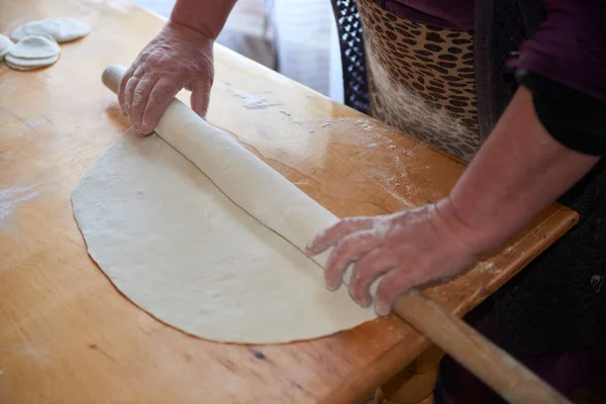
In this picture, how far from the camera is the white dough piece at pixel (199, 251)?
(A) 2.407 m
(B) 0.751 m
(C) 1.633 m
(D) 1.107 m
D
In this picture, how far from the camera is pixel (158, 326)?
(A) 2.066 m
(B) 1.024 m
(C) 4.168 m
(D) 8.406 m
B
In this picture, how far from the camera is pixel (199, 272)?
(A) 1.612 m
(B) 1.082 m
B
In this picture, how far from the camera is pixel (152, 289)?
(A) 0.572 m
(B) 3.678 m
(C) 1.978 m
(D) 1.064 m
D
